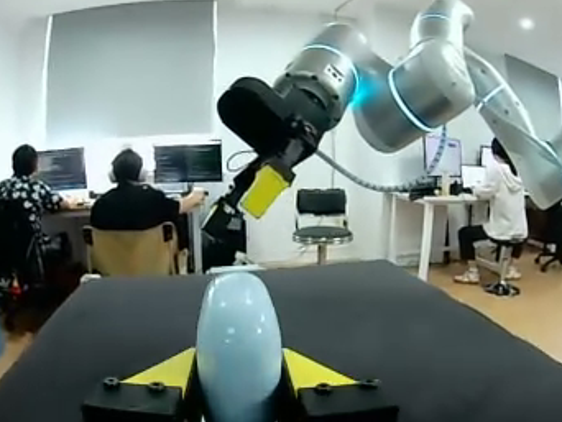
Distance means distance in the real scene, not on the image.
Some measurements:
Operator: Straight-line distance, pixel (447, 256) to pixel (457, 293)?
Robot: Roughly 3.0 feet in a straight line.
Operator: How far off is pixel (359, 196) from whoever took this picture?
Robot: Its depth is about 9.7 feet.
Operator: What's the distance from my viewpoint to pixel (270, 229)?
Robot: Roughly 9.5 feet.
